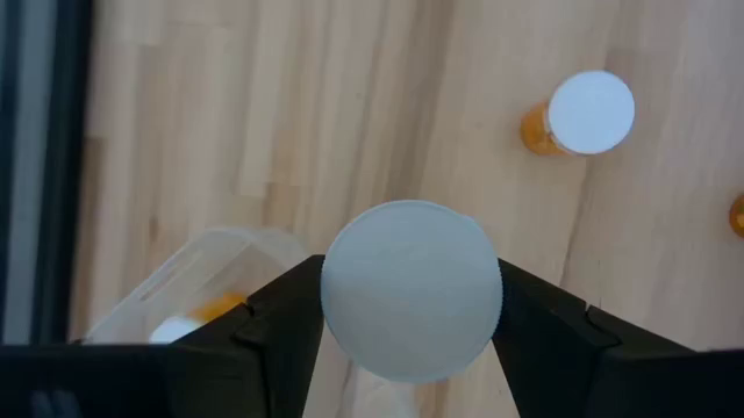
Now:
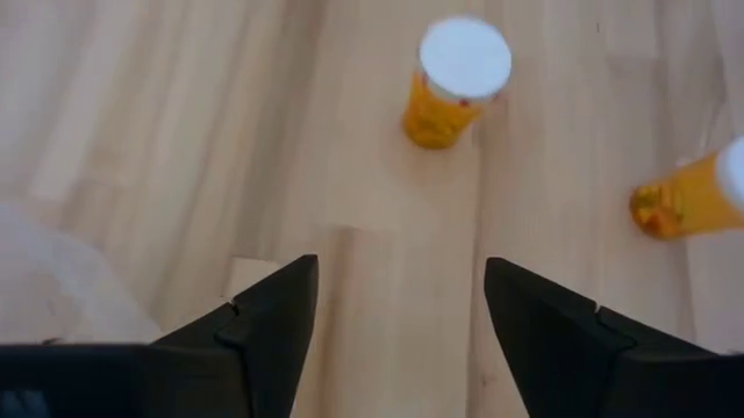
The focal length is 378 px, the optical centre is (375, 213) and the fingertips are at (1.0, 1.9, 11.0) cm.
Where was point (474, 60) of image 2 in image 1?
[599, 117]
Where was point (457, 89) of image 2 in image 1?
[577, 149]
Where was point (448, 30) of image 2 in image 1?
[580, 84]
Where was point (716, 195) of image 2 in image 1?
out of view
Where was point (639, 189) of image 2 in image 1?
out of view
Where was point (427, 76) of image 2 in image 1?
[552, 134]
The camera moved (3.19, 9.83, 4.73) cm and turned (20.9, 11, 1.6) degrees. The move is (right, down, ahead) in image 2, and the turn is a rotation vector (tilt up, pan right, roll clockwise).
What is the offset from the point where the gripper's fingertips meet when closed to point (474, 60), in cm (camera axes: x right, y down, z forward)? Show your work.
Match in image 1: (599, 117)
Lens distortion: small
With the camera's turn undone = (599, 117) rotated by (-20.9, -11, -1.6) degrees = (505, 255)
Parallax in y = 255 - 60 = 195 px
Pixels from centre = 255 - 213 = 42 px
Depth = (focal length * move down - pixels from centre * move ahead) / parallax = (378 * 9.83 - 42 * 4.73) / 195 = (3715.74 - 198.66) / 195 = 3517.08 / 195 = 18.0 cm
Right of the camera = (x - centre x) * depth / focal length = (474 - 375) * 18.0 / 378 = 4.7 cm
Down from the camera = (y - centre y) * depth / focal length = (60 - 213) * 18.0 / 378 = -7.3 cm
From the fingertips = (right, down, depth) - fingertips = (4.7, -7.3, 18.0) - (1.0, 1.9, 11.0) = (3.7, -9.2, 7.0) cm
Would closing now pinch that exact spot? no
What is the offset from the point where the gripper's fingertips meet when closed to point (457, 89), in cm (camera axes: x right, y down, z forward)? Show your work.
Match in image 1: (577, 149)
Lens distortion: small
With the camera's turn undone = (577, 149) rotated by (-20.9, -11, -1.6) degrees = (492, 284)
Parallax in y = 284 - 89 = 195 px
Pixels from centre = 284 - 213 = 71 px
Depth = (focal length * move down - pixels from centre * move ahead) / parallax = (378 * 9.83 - 71 * 4.73) / 195 = (3715.74 - 335.83) / 195 = 3379.91 / 195 = 17.3 cm
Right of the camera = (x - centre x) * depth / focal length = (457 - 375) * 17.3 / 378 = 3.8 cm
Down from the camera = (y - centre y) * depth / focal length = (89 - 213) * 17.3 / 378 = -5.7 cm
From the fingertips = (right, down, depth) - fingertips = (3.8, -5.7, 17.3) - (1.0, 1.9, 11.0) = (2.8, -7.6, 6.3) cm
Would closing now pinch that exact spot? no
